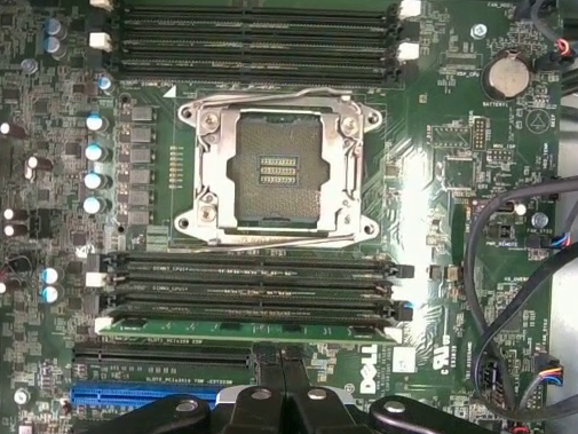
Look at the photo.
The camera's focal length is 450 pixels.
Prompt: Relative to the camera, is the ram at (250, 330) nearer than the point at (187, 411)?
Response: no

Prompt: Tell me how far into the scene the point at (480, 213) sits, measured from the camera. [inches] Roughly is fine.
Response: The depth is 9 in.

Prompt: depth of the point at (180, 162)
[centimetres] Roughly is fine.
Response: The depth is 23 cm.

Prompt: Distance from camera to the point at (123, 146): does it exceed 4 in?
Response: yes

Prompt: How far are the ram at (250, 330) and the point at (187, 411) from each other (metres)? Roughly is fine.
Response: It's about 0.12 m.

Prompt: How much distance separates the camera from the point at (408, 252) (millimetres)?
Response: Depth: 234 mm.

